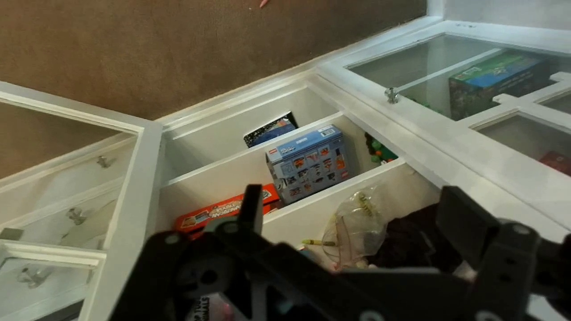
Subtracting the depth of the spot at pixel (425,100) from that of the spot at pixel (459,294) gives -71.1 centimeters.
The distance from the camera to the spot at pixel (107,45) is 98.3 centimeters.
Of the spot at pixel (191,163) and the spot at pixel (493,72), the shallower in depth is the spot at pixel (493,72).
